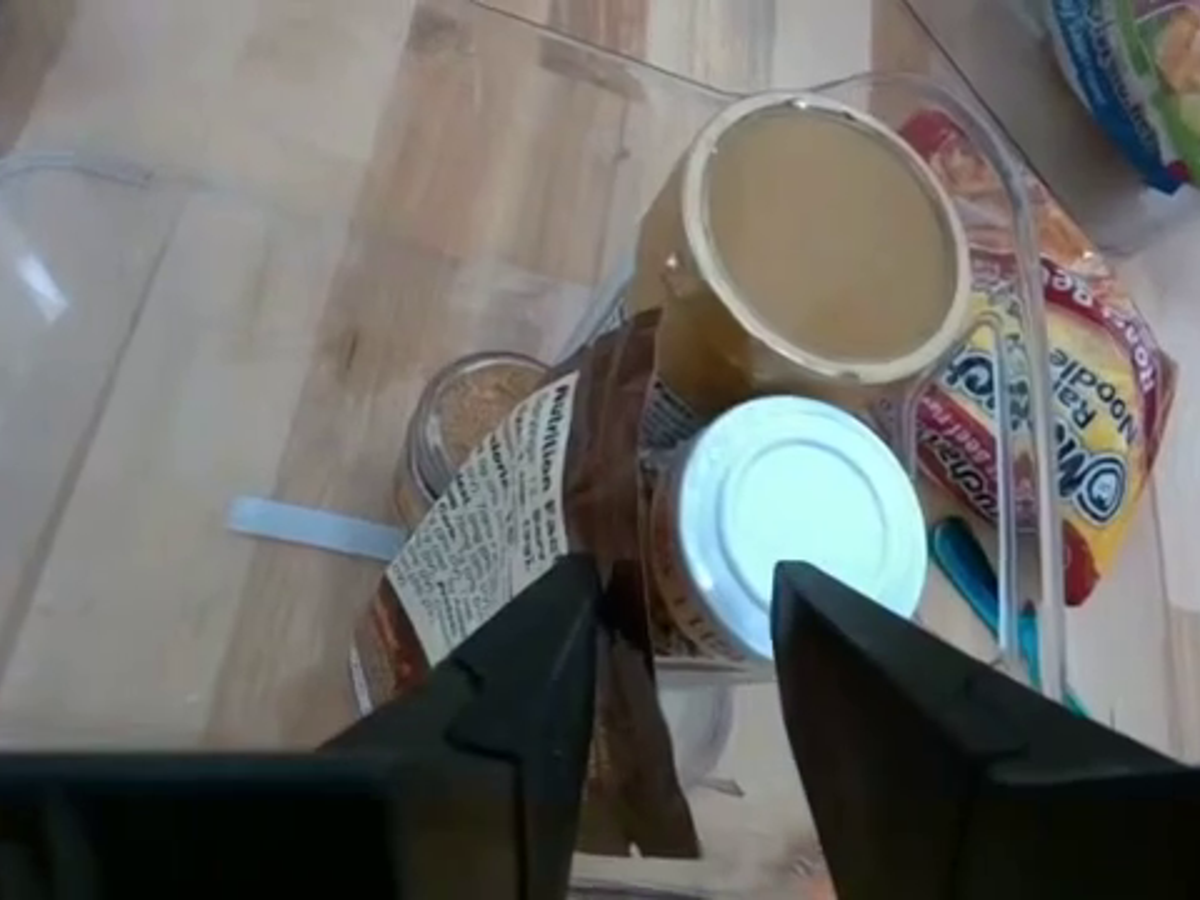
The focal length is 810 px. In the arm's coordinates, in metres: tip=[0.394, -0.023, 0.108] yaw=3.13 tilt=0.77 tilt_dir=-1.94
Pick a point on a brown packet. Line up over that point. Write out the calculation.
Brown packet: pixel (608, 476)
Going straight down, the gripper lands at: (644, 611)
Offset right in the image ≈ -0.010 m
Offset up in the image ≈ 0.016 m
Image right, in the arm's axes = (cos(yaw), sin(yaw)) = (cos(3.13), sin(3.13)) = (-1.000, 0.012)
Image up, in the arm's axes = (-sin(yaw), cos(yaw)) = (-0.012, -1.000)
Move = offset right · image right + offset up · image up = -0.010 · (-1.000, 0.012) + 0.016 · (-0.012, -1.000) = (0.010, -0.016) m
Goal = tip + move = (0.394, -0.023) + (0.010, -0.016) = (0.404, -0.039) m
Distance to move = √(0.010² + (-0.016)²) = 0.019 m
Lined up to begin with (within 0.02 m)? 0.019 < 0.02, so yes
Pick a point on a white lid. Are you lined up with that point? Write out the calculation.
White lid: pixel (801, 521)
Going straight down, the gripper lands at: (644, 611)
Offset right in the image ≈ 0.023 m
Offset up in the image ≈ 0.013 m
Image right, in the arm's axes = (cos(yaw), sin(yaw)) = (cos(3.13), sin(3.13)) = (-1.000, 0.012)
Image up, in the arm's axes = (-sin(yaw), cos(yaw)) = (-0.012, -1.000)
Move = offset right · image right + offset up · image up = 0.023 · (-1.000, 0.012) + 0.013 · (-0.012, -1.000) = (-0.023, -0.013) m
Goal = tip + move = (0.394, -0.023) + (-0.023, -0.013) = (0.371, -0.036) m
Distance to move = √((-0.023)² + (-0.013)²) = 0.026 m
Lined up (within 0.02 m)? 0.026 ≥ 0.02, so no
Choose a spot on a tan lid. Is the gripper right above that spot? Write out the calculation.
Tan lid: pixel (808, 231)
Going straight down, the gripper lands at: (644, 611)
Offset right in the image ≈ 0.027 m
Offset up in the image ≈ 0.066 m
Image right, in the arm's axes = (cos(yaw), sin(yaw)) = (cos(3.13), sin(3.13)) = (-1.000, 0.012)
Image up, in the arm's axes = (-sin(yaw), cos(yaw)) = (-0.012, -1.000)
Move = offset right · image right + offset up · image up = 0.027 · (-1.000, 0.012) + 0.066 · (-0.012, -1.000) = (-0.028, -0.066) m
Goal = tip + move = (0.394, -0.023) + (-0.028, -0.066) = (0.366, -0.089) m
Distance to move = √((-0.028)² + (-0.066)²) = 0.072 m
Lined up (within 0.02 m)? 0.072 ≥ 0.02, so no
